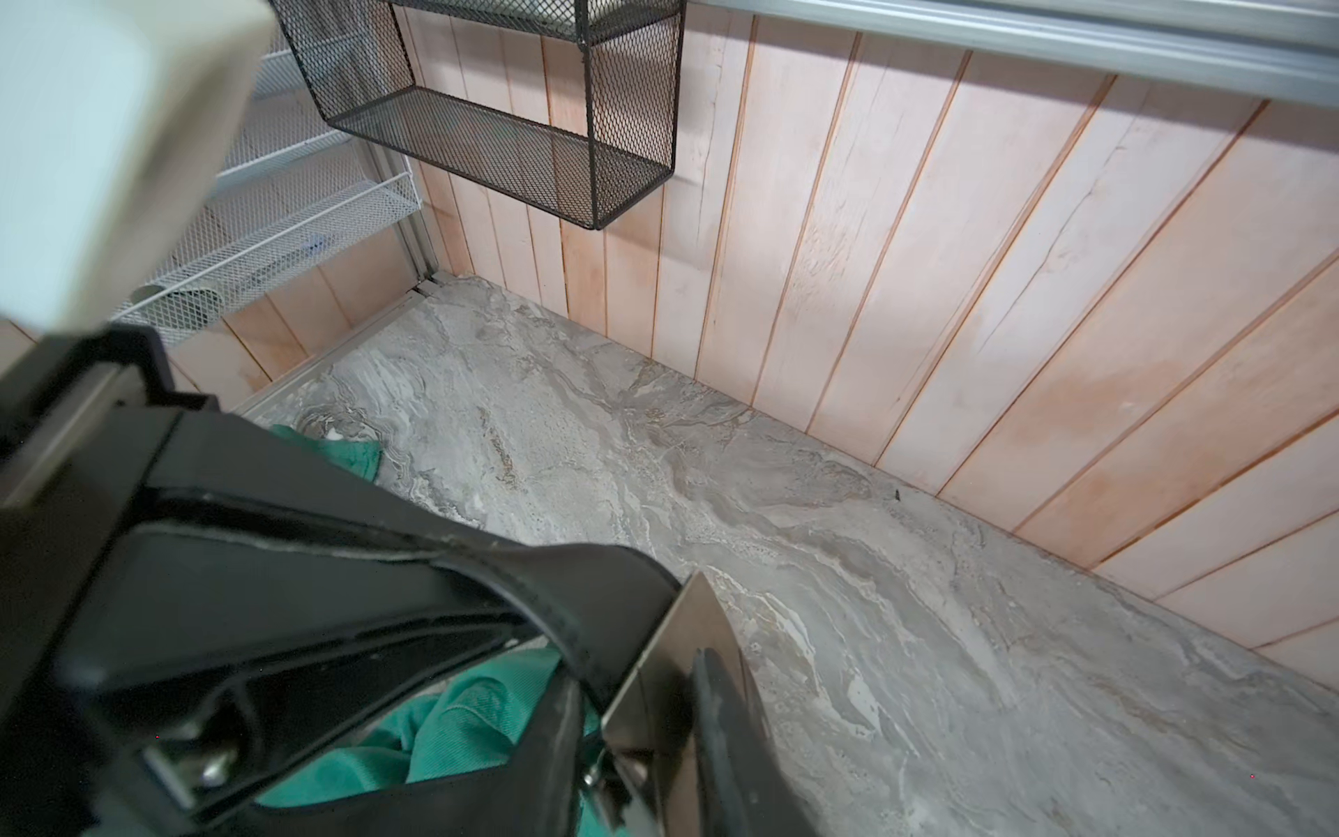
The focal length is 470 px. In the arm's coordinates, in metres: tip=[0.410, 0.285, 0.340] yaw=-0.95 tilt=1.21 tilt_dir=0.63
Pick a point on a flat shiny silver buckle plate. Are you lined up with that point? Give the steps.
Flat shiny silver buckle plate: at (670, 670)
Going straight down, the gripper lands at: (646, 679)
Error right in the picture ≈ 0.004 m
Error up in the picture ≈ 0.001 m
Picture right, in the arm's axes = (cos(yaw), sin(yaw)) = (cos(-0.95), sin(-0.95)) = (0.582, -0.813)
Picture up, in the arm's axes = (-sin(yaw), cos(yaw)) = (0.813, 0.582)
Move = error right × picture right + error up × picture up = 0.004 × (0.582, -0.813) + 0.001 × (0.813, 0.582) = (0.003, -0.003) m
Target = tip + move = (0.410, 0.285) + (0.003, -0.003) = (0.413, 0.282) m
Distance to move = √(0.003² + (-0.003)²) = 0.004 m
Lined up (within 0.02 m)? 0.004 < 0.02, so yes
